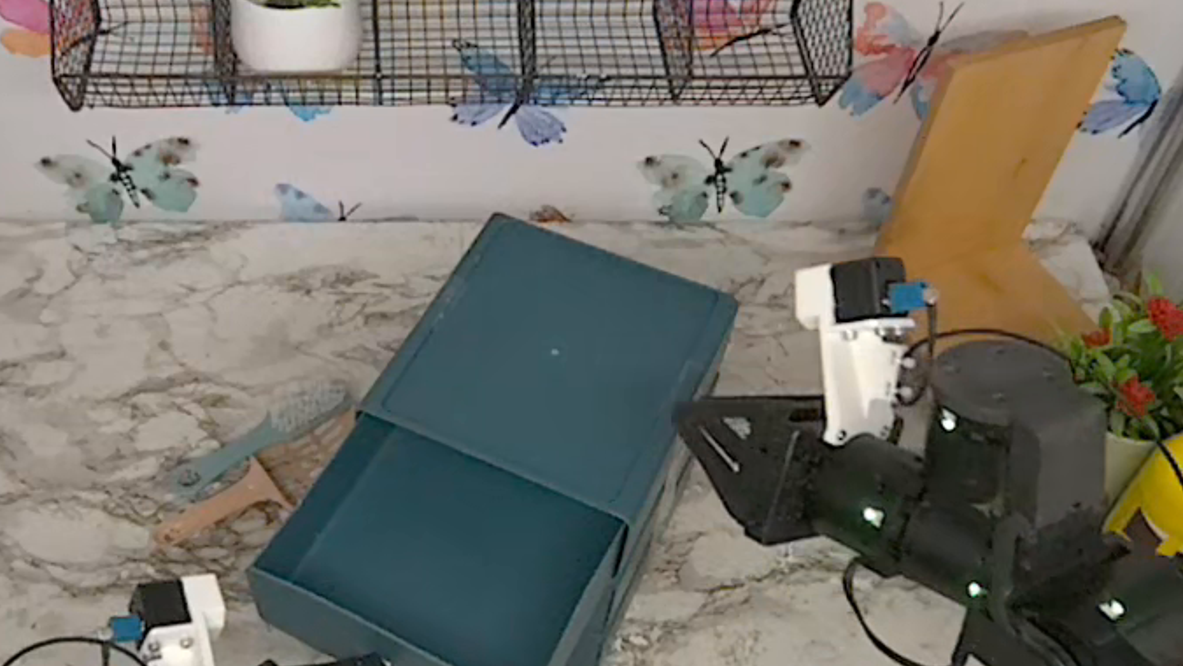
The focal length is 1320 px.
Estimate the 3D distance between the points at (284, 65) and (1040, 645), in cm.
64.4
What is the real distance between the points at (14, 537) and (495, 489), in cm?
43.8
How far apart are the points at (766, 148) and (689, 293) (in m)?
0.358
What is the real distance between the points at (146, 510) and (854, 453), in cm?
59.2
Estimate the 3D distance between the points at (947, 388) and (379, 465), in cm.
40.9
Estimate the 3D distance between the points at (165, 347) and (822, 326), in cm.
65.6
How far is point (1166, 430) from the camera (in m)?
0.875
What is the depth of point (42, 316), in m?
1.183
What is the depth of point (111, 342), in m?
1.164
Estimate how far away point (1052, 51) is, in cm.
95.0
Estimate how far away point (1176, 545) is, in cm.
85.2
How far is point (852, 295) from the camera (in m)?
0.655
